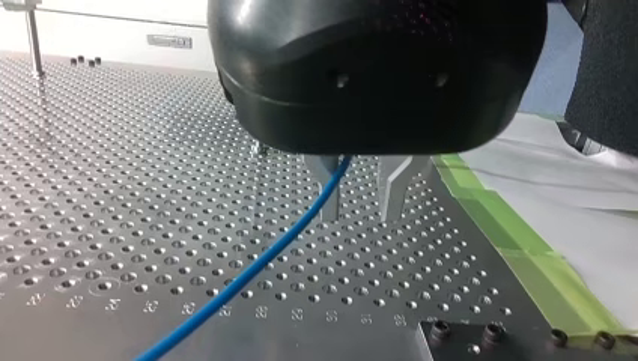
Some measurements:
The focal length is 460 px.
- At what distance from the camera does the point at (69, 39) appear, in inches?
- Approximately 47.6 in
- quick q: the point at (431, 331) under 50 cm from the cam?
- Yes
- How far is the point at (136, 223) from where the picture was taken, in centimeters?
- Approximately 32.7 cm
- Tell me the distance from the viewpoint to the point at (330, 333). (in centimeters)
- Approximately 24.8 cm
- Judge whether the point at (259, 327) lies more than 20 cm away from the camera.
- Yes
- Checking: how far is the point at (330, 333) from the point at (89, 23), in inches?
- Approximately 49.0 in
